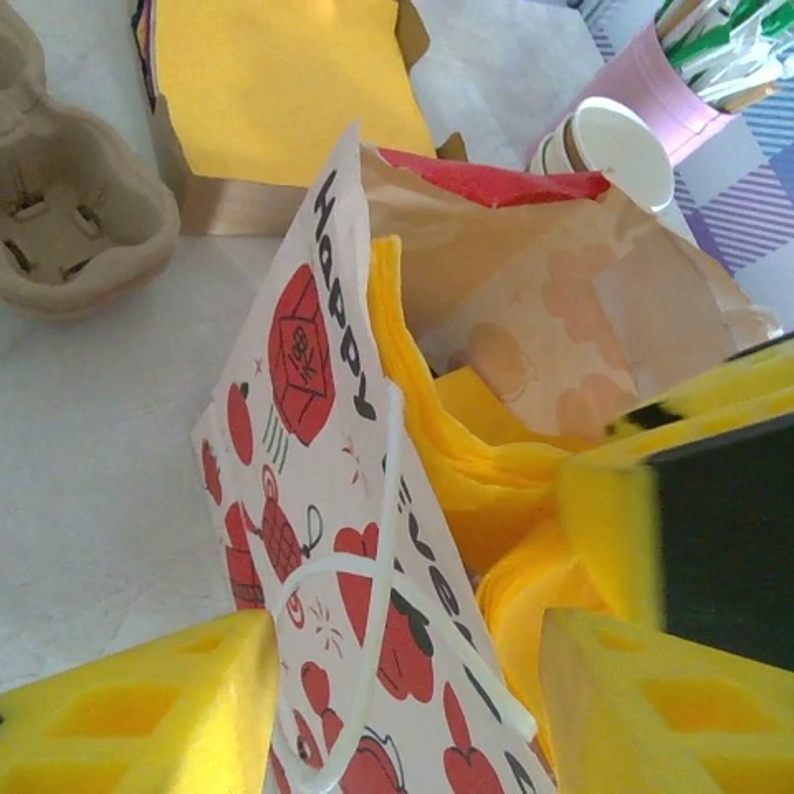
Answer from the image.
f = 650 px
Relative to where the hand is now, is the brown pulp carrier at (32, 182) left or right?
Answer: left
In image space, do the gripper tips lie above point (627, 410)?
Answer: no
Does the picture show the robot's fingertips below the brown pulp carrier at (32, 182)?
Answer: yes
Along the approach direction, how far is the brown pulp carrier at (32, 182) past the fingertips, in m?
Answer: 0.300
